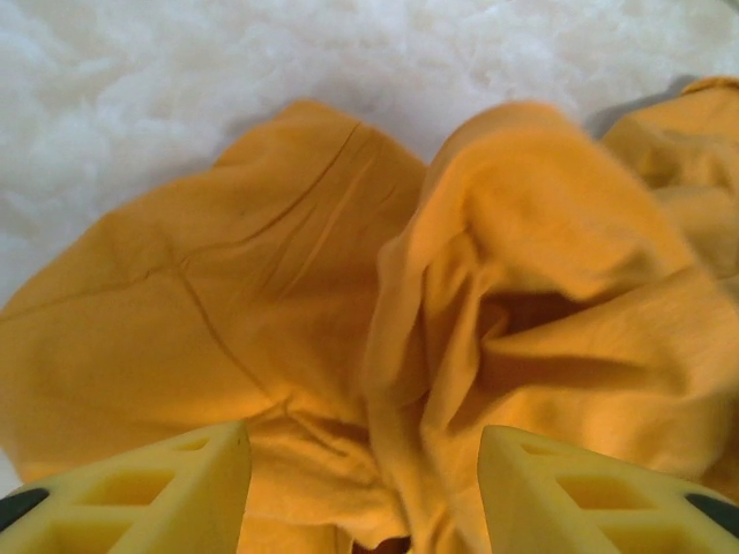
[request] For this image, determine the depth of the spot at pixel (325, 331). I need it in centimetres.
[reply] 19.3
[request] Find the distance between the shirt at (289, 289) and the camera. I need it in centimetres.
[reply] 18.8
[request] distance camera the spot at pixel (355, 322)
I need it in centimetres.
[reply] 19.8
